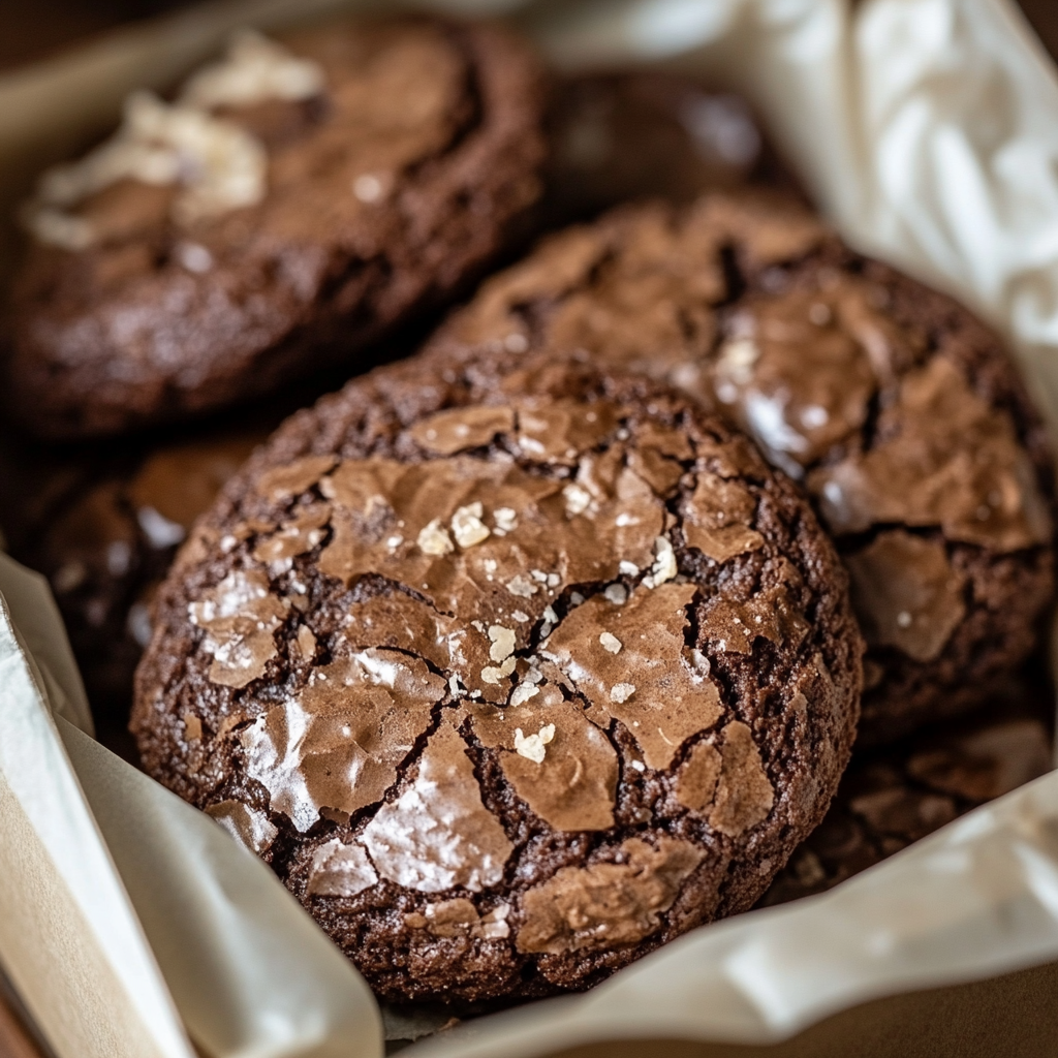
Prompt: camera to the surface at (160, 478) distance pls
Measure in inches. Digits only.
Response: 10.3

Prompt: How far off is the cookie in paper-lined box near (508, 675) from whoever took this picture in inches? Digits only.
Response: 8.2

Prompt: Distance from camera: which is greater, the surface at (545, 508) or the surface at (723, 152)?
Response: surface at (723, 152)

